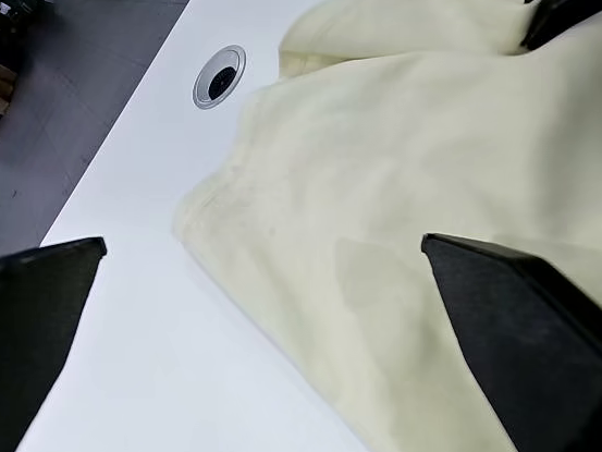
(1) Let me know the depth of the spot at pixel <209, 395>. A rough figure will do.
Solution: 191 millimeters.
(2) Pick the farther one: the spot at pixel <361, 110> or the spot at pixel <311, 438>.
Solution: The spot at pixel <361, 110>.
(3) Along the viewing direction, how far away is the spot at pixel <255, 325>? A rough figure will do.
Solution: 190 millimeters.
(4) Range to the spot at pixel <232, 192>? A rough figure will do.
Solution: 249 millimeters.
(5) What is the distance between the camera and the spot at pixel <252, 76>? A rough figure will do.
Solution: 285 millimeters.
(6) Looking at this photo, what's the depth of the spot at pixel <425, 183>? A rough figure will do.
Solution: 160 millimeters.
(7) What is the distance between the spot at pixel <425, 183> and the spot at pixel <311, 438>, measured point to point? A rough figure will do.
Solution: 129 millimeters.
